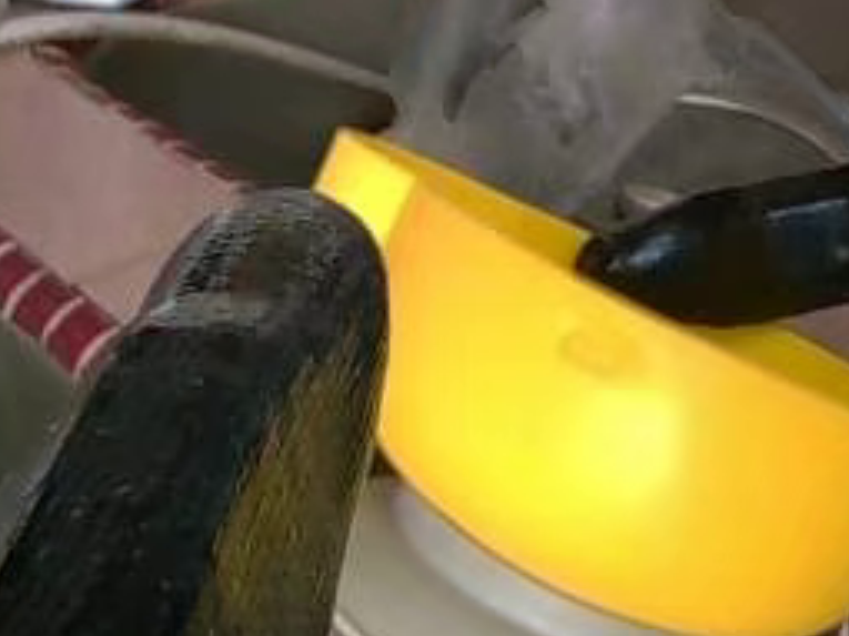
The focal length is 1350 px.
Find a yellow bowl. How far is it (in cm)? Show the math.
Position in the image: (710, 484)
Opposite edges: (576, 594), (705, 331)
Apparent size = √((705 − 576)² + (594 − 331)²) = 293 px
Real size ≈ 4.8 cm
Distance = focal length × real size / apparent size = 1350 × 4.8 / 293 = 22.1 cm
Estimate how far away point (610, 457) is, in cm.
21.2
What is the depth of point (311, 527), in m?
0.08
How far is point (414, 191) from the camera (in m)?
0.24
